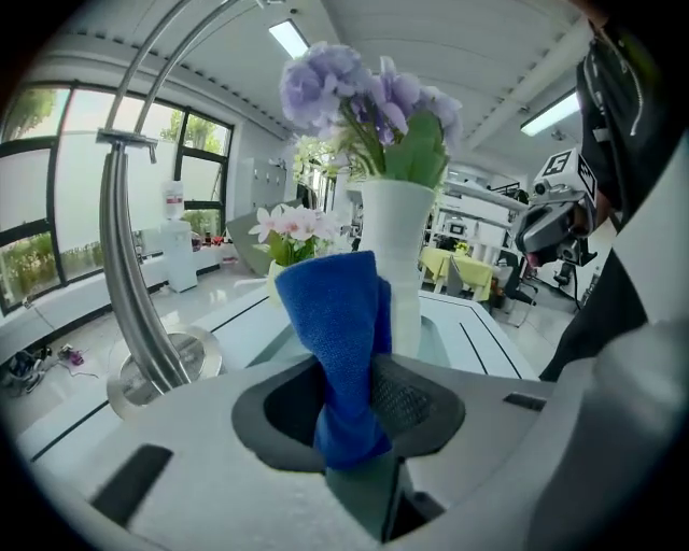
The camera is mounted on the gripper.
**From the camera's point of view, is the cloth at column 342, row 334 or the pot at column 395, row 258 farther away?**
The pot is deeper.

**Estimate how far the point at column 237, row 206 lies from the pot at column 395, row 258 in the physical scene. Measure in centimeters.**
My estimate is 313.5 centimeters.

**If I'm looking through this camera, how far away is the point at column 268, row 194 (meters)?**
It's roughly 2.618 meters from the lens.

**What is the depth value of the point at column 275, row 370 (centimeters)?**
Roughly 6.9 centimeters from the viewpoint.

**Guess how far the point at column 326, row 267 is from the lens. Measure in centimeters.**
I'd estimate 9.0 centimeters.

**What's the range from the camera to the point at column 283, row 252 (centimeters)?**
Maybe 27.9 centimeters.

